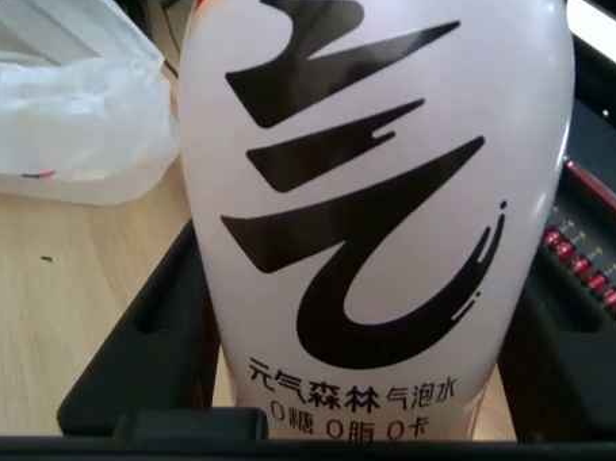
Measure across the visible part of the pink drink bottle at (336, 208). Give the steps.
Physical size ≈ 6.1 cm
Edge pixels: (191, 208), (551, 208)
Size in the image = 551 - 191 = 360 px
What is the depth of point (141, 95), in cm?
28.9
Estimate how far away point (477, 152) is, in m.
0.063
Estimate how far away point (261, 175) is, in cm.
6.6
